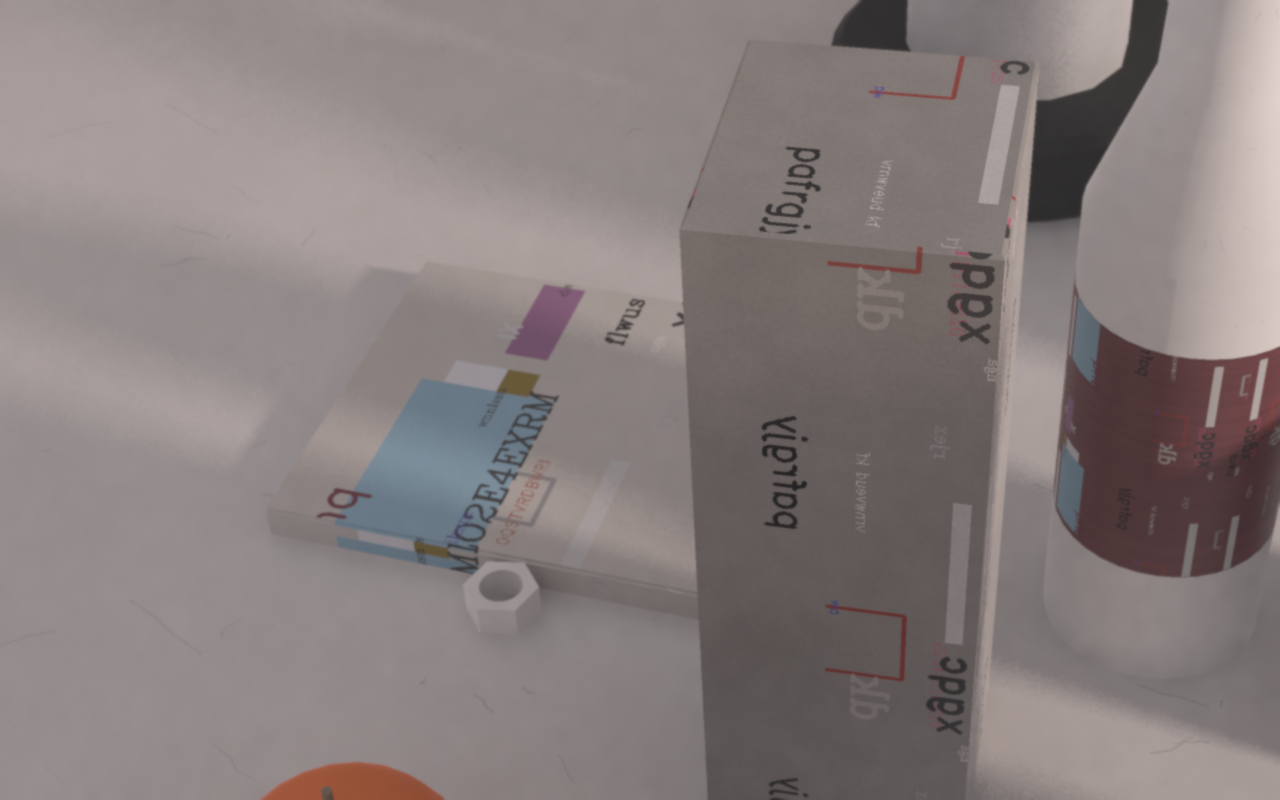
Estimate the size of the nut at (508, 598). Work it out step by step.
True size ≈ 2.1 cm
Edge pixels: (465, 598), (539, 598)
Apparent size = 539 - 465 = 74 px
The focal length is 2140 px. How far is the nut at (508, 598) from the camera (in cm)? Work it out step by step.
Distance from the camera = focal length × true size / apparent size = 2140 × 2.1 / 74 = 60.7 cm
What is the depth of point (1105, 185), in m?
0.516
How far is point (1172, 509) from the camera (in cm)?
55.0
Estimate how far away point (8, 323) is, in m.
0.741
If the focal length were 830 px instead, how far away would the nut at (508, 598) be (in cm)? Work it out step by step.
Distance from the camera = focal length × true size / apparent size = 830 × 2.1 / 74 = 23.6 cm
